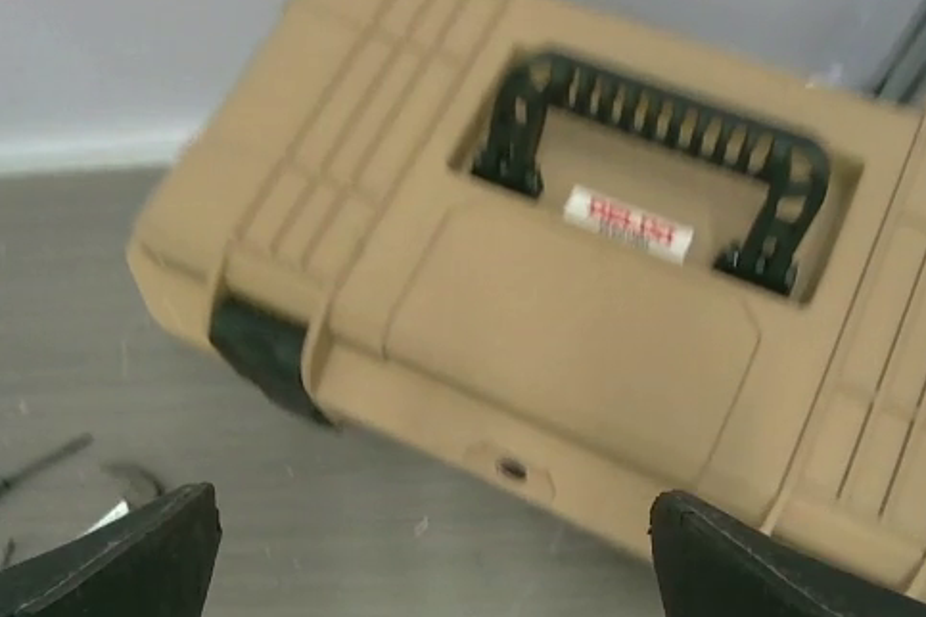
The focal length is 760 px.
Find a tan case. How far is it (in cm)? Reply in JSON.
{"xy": [560, 342], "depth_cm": 31.6}
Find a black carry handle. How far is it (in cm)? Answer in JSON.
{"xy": [762, 150], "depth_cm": 29.7}
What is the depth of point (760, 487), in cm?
29.1
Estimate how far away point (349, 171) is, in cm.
34.7
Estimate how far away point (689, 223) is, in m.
0.345
